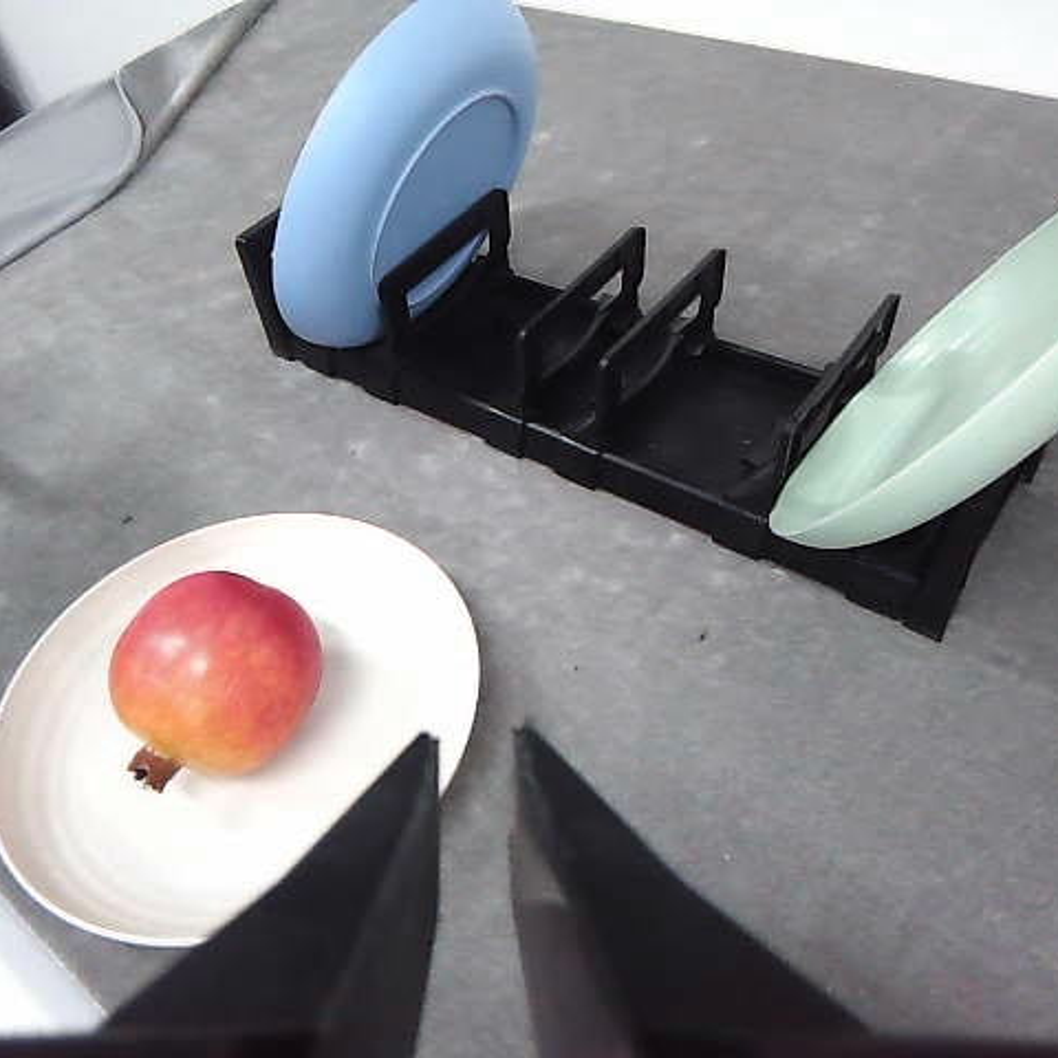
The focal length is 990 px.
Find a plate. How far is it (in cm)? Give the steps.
Location: (137, 865)
Edge pixels: (1, 852), (447, 575)
Apparent span = √((447 − 1)² + (852 − 575)²) = 525 px
Real span ≈ 20.5 cm
Distance from the camera = focal length × real span / apparent span = 990 × 20.5 / 525 = 38.7 cm
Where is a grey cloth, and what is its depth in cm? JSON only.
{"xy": [926, 816], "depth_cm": 36.3}
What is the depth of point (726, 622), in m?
0.432
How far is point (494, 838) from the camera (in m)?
0.378
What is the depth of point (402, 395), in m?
0.555
